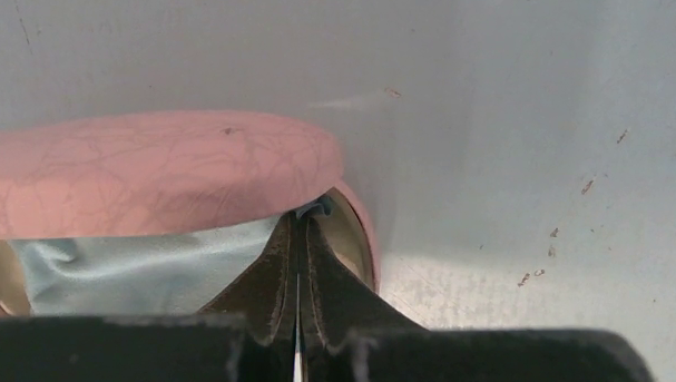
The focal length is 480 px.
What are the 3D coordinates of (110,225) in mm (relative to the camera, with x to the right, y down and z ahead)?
(-44, 7, 91)

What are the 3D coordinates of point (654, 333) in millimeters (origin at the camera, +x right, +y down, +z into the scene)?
(86, 39, 138)

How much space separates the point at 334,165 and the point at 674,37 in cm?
8.7

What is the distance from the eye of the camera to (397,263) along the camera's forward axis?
0.499 feet

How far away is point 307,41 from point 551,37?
0.211 feet

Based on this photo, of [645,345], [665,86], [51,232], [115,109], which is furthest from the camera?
[115,109]

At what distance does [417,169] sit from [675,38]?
68 millimetres

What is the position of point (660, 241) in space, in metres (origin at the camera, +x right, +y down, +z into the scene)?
(0.084, 0.013, 0.131)

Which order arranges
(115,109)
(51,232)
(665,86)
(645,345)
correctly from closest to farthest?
(51,232) → (665,86) → (645,345) → (115,109)

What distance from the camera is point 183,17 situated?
0.478 feet

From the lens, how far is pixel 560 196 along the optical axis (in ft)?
0.439

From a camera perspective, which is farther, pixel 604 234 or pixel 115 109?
pixel 115 109

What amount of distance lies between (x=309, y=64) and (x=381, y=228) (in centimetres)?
5.5

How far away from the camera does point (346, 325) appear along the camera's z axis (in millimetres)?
74

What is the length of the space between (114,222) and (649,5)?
5.08 inches

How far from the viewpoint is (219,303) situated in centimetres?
8.4

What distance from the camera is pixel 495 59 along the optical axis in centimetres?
12.7

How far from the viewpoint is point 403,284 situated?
0.504 feet

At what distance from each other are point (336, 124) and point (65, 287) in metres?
0.127

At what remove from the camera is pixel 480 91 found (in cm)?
13.1

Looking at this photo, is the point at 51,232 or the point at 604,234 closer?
the point at 51,232

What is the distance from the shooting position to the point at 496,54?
0.416ft
